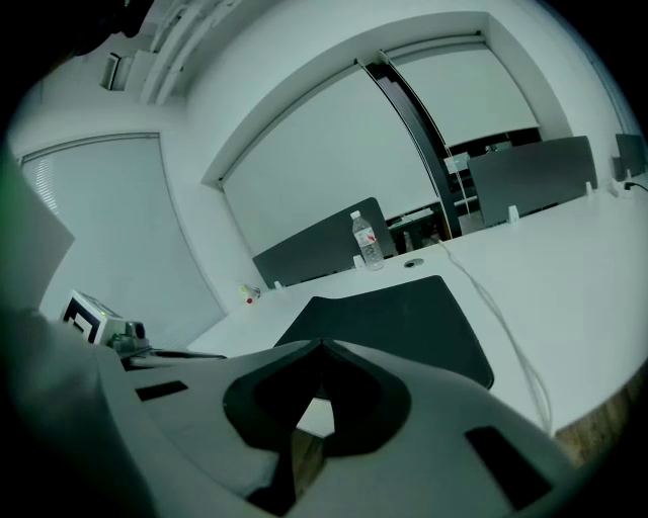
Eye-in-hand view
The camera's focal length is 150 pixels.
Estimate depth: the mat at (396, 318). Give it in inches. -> Looks like 11.0 inches.
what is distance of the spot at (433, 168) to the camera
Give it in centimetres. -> The spot at (433, 168) sits about 55.2 centimetres away.
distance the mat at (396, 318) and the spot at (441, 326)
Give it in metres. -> I'd say 0.090 metres.
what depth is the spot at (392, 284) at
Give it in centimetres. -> Roughly 40.7 centimetres from the viewpoint.
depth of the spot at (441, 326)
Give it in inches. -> Roughly 8.1 inches.
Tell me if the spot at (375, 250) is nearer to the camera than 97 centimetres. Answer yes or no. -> Yes
